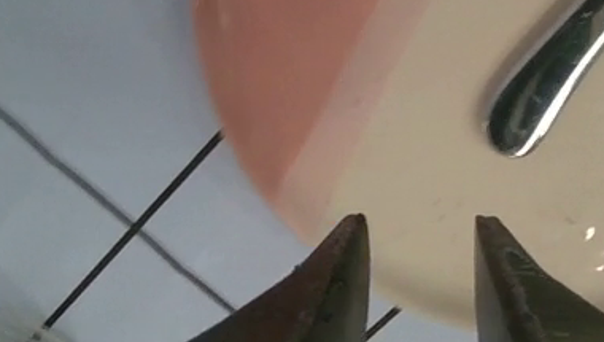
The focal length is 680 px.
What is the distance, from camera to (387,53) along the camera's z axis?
0.198 meters

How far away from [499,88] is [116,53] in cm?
11.9

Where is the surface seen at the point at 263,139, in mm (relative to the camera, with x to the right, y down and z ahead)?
(-11, -10, 211)

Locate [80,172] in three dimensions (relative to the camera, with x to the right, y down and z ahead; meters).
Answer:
(-0.071, 0.000, 0.242)

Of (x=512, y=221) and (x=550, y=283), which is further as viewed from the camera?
(x=512, y=221)

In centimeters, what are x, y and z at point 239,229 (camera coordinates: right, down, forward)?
(-2.0, 1.9, 23.6)

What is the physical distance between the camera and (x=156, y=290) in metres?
0.251

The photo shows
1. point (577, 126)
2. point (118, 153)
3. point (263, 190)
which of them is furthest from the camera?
point (118, 153)

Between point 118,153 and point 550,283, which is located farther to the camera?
point 118,153

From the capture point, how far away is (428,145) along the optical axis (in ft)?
0.669

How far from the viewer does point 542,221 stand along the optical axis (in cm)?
20.3

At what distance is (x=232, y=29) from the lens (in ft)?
0.667

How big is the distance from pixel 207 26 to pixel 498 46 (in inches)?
3.29

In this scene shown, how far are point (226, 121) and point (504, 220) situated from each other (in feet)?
0.293

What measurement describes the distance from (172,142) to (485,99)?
0.102 metres

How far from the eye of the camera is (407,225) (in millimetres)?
213

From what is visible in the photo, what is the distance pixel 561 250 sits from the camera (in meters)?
0.205

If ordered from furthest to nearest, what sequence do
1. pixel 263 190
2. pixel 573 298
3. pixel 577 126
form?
pixel 263 190
pixel 577 126
pixel 573 298

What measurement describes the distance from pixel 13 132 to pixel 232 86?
3.22 inches

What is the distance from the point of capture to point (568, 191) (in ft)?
0.652

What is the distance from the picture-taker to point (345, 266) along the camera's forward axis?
4.34 inches

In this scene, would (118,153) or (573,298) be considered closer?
(573,298)

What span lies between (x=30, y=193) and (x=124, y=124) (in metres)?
0.043
